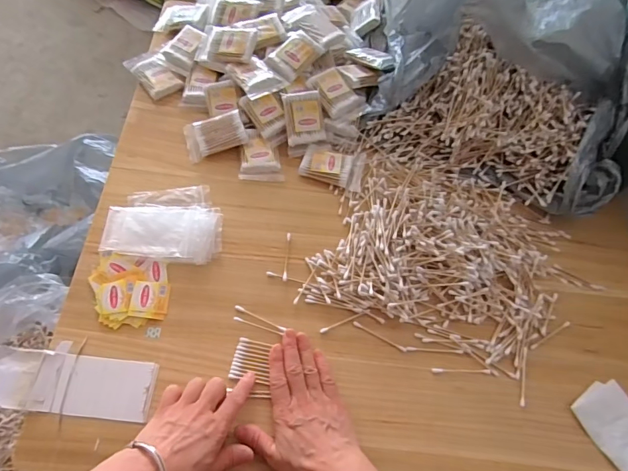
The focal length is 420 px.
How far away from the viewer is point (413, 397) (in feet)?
1.581

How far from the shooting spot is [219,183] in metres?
0.571

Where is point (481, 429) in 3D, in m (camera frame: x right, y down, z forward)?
(0.179, 0.211, 0.476)

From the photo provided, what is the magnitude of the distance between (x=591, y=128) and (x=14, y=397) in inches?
29.85

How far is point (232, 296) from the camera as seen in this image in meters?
0.506

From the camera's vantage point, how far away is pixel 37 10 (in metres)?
1.416

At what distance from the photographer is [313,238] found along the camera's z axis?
554mm

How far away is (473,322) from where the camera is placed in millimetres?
530

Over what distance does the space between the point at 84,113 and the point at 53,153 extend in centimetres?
27.1

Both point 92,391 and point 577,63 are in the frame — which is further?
point 577,63

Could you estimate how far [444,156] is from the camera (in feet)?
2.086

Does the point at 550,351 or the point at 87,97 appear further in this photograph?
the point at 87,97

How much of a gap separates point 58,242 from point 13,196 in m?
0.275

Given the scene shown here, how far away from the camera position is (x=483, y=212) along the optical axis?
1.946 feet

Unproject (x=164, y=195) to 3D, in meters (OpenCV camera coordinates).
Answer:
(-0.202, -0.054, 0.551)

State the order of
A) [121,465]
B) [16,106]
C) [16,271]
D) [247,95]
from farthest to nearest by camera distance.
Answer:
[16,106], [16,271], [247,95], [121,465]

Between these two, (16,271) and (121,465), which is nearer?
(121,465)

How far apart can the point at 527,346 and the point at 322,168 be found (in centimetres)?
33.4

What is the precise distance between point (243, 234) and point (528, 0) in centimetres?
51.7

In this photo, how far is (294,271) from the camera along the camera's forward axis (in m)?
0.529

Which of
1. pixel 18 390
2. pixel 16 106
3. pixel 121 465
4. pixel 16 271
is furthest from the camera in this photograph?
pixel 16 106

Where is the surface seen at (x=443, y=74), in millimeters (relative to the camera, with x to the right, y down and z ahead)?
(186, -234, 629)

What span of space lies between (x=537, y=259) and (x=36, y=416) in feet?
2.016
